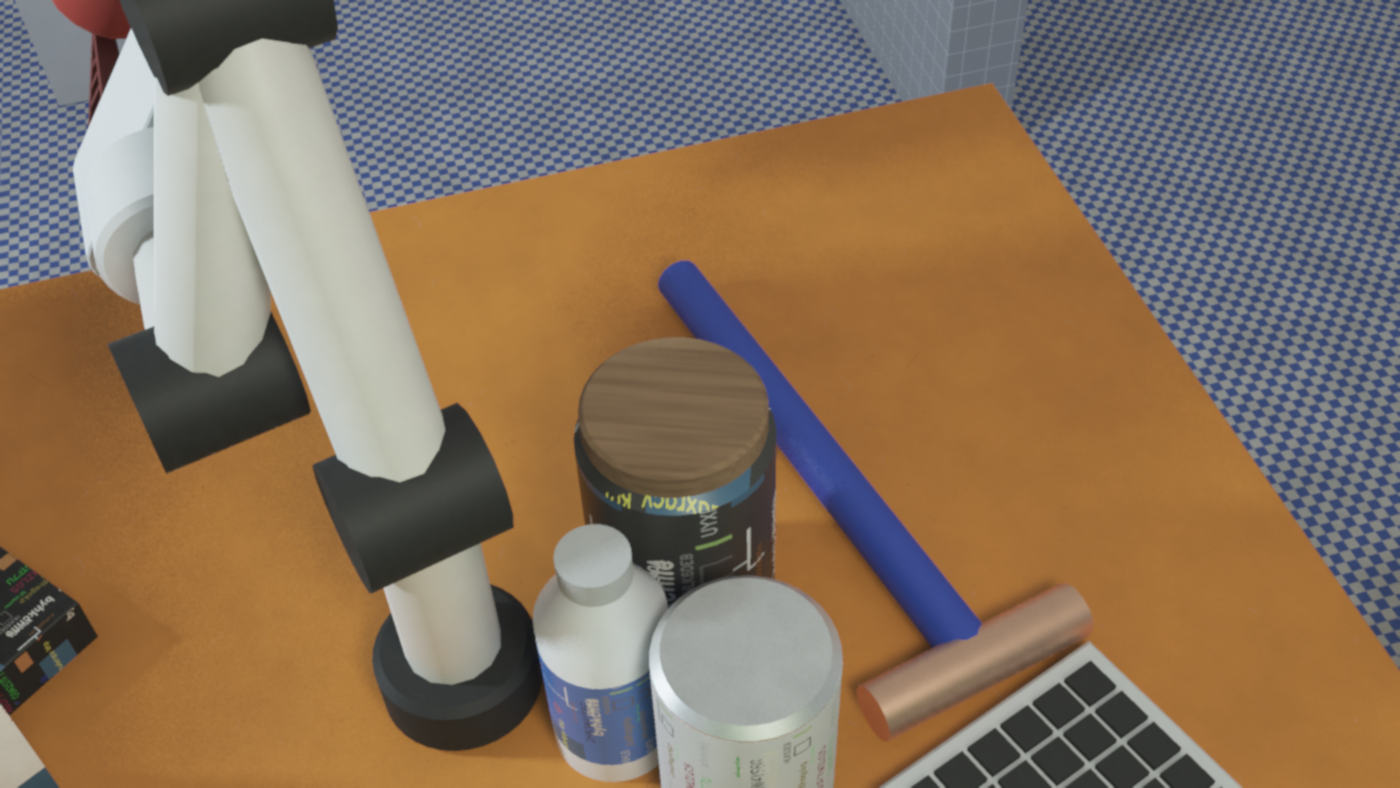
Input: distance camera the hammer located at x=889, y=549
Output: 0.721 m
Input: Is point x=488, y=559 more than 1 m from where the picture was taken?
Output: no
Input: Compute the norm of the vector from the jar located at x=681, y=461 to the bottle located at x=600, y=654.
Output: 0.082 m
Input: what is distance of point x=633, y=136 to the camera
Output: 2.157 m
